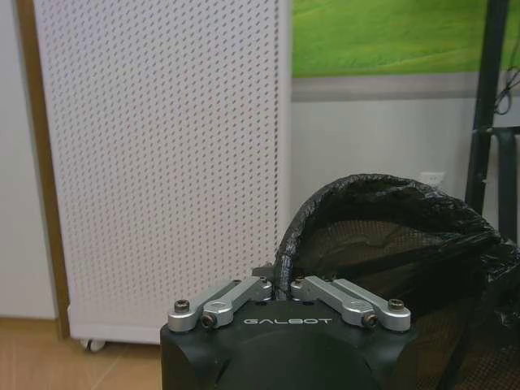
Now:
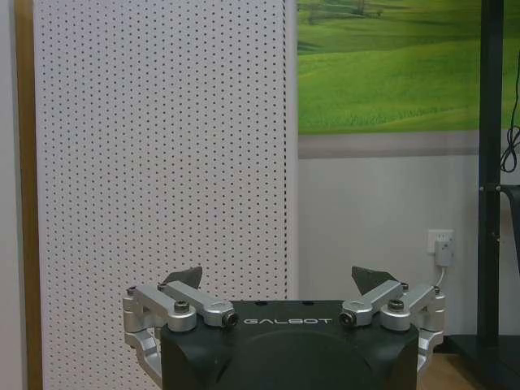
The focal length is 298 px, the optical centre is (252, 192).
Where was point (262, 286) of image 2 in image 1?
[256, 215]
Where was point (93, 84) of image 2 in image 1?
[91, 24]
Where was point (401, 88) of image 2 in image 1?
[404, 27]
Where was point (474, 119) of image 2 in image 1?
[476, 60]
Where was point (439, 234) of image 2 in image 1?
[431, 176]
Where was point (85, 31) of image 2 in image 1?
out of view
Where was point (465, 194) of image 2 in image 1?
[459, 138]
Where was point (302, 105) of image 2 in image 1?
[301, 47]
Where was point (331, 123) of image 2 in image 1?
[330, 65]
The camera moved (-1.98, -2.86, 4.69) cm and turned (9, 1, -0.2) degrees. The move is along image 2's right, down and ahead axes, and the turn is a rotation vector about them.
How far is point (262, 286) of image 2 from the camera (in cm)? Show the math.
Match in image 1: (256, 215)
Lens distortion: small
Without the rotation = (256, 215) rotated by (-9, -1, 0.2) degrees = (251, 263)
Parallax in y = 263 - 286 = -23 px
Pixels from centre = 263 - 192 = 71 px
Depth = (focal length × move down - pixels from centre × move ahead) / parallax = (298 × (-2.86) - 71 × 4.69) / (-23) = (-852.28 - 332.99) / (-23) = -1185.27 / (-23) = 51.5 cm
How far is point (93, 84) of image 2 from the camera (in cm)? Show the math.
Match in image 1: (91, 24)
Lens distortion: small
Without the rotation = (91, 24) rotated by (-9, -1, 0.2) degrees = (96, 79)
Parallax in y = 79 - 84 = -5 px, too small to triangulate
Estimated depth ≈ 51.7 cm
